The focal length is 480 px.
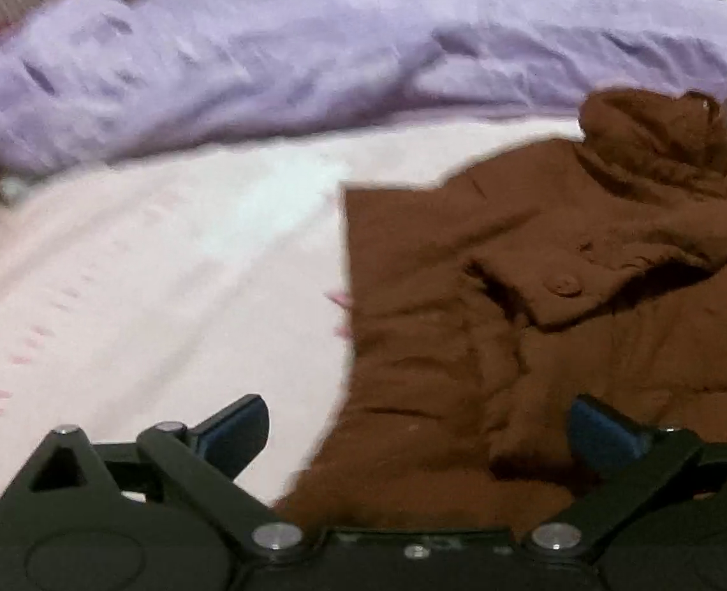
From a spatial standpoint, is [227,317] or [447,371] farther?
[227,317]

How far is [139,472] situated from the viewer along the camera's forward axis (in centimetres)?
9.0

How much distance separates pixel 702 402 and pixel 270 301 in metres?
0.224

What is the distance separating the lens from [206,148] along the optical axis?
0.478 m

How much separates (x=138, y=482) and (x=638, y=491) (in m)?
0.099

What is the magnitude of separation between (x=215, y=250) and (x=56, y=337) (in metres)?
0.132

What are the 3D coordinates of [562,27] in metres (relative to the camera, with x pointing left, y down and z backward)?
(-0.214, -0.299, -0.438)

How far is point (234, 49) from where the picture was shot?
1.944 ft

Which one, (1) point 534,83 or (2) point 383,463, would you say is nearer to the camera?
(2) point 383,463

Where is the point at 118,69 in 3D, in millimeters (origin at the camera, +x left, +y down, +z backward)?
(394, -344, -617)

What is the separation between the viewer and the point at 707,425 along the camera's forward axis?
0.127 m

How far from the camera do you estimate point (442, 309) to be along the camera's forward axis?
0.194 m

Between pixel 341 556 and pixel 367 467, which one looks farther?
pixel 367 467

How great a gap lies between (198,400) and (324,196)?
187 mm

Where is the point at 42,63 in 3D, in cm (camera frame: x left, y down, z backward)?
(55.0, -37.2, -59.3)

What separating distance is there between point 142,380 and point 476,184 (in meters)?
0.232

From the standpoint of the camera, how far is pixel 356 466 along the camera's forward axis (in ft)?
0.468

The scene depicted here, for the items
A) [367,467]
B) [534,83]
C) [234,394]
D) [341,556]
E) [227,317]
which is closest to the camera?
[341,556]

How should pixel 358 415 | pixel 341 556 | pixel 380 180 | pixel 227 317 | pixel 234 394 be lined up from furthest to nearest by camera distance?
pixel 380 180, pixel 227 317, pixel 234 394, pixel 358 415, pixel 341 556

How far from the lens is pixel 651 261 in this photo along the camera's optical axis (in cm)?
16.6

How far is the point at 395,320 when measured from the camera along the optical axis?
0.194 m

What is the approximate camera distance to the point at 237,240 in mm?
329

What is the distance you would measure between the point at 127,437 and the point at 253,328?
9.2 centimetres
